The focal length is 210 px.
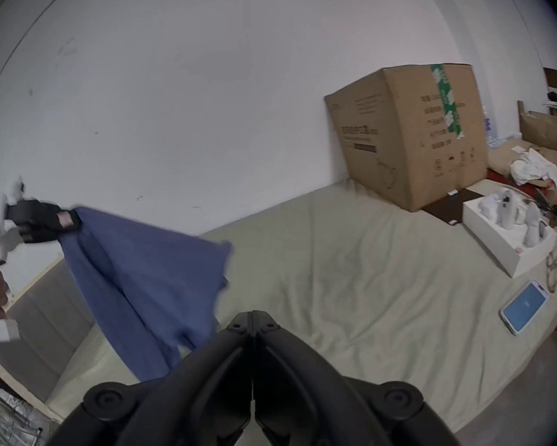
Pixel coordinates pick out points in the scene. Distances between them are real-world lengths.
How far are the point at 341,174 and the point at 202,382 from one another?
4.184 feet

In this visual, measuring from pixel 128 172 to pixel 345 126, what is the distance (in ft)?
4.224

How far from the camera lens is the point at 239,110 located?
101.0cm

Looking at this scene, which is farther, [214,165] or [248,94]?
[214,165]

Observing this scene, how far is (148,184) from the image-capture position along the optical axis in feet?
3.602

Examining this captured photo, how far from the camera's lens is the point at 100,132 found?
91.4 cm

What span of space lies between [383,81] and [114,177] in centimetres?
149.3

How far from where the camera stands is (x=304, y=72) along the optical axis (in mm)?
962

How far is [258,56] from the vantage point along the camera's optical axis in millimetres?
900

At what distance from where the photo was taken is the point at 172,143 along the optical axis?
1.030m

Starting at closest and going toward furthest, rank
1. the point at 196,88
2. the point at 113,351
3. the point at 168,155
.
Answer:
the point at 113,351 < the point at 196,88 < the point at 168,155

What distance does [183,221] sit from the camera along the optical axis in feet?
3.986

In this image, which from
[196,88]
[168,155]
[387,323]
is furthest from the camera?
[168,155]

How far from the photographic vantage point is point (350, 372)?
11.87 inches

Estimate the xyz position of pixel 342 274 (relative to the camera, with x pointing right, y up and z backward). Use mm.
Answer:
(177, -137, -540)

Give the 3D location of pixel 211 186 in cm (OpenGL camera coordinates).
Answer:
(-38.5, 21.4, -115.5)

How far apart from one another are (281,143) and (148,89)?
33.56 inches

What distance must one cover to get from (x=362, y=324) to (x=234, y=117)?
108.7cm

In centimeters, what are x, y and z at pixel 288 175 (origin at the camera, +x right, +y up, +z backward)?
(6.3, 26.9, -118.2)

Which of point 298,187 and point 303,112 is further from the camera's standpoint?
point 298,187

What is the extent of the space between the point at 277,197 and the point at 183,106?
0.759 m

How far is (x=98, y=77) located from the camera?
765 mm
